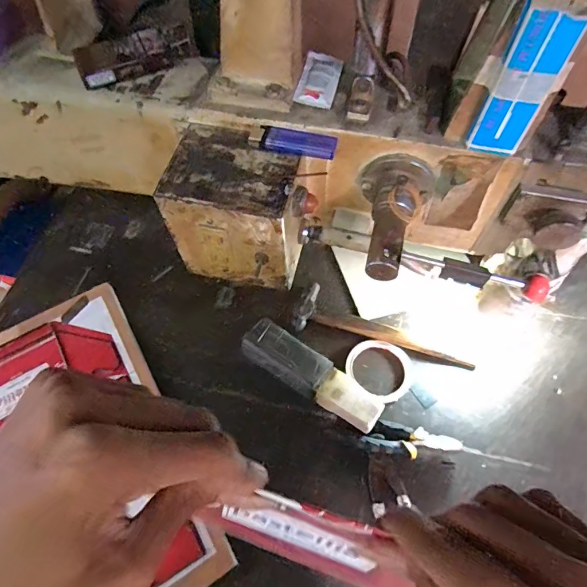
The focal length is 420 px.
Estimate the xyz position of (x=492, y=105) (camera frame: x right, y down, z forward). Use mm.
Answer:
(156, -147, 331)

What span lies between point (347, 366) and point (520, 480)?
0.838 ft

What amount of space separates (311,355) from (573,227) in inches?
13.27

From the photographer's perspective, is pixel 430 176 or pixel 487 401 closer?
pixel 430 176

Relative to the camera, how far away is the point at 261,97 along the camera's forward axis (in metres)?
0.398

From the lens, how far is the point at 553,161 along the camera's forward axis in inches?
14.65

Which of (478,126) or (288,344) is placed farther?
(288,344)

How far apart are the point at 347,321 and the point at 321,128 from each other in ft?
1.058

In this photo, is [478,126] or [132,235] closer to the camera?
[478,126]

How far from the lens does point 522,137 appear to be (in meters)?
0.352

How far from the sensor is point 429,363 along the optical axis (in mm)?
621

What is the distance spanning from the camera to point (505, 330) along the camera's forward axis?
0.645 meters

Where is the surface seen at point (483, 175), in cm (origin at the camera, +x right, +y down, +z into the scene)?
(17.5, -10.8, 38.9)

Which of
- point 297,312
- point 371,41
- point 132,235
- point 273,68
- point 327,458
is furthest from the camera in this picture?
point 132,235

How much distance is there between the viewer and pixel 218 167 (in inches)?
15.34

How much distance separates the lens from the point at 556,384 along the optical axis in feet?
1.962

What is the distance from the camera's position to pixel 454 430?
56.7 cm

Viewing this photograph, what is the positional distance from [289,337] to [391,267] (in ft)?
0.851

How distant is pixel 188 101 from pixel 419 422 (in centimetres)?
48.4

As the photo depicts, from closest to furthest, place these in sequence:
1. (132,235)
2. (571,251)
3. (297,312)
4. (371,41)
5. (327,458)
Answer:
(371,41), (571,251), (327,458), (297,312), (132,235)

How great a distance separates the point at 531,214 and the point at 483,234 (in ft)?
0.194

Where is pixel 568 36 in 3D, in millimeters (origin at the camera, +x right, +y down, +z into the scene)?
(180, -168, 276)

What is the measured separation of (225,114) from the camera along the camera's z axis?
40.2cm
